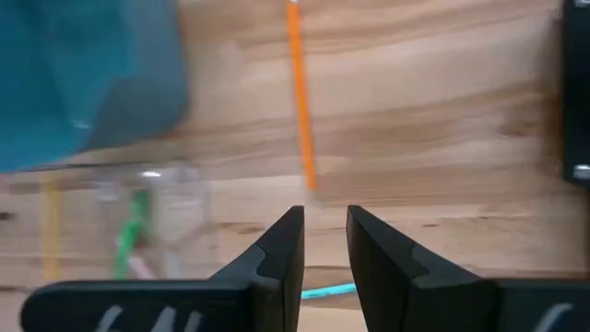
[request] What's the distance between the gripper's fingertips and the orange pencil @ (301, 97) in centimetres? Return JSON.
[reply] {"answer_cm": 17.7}
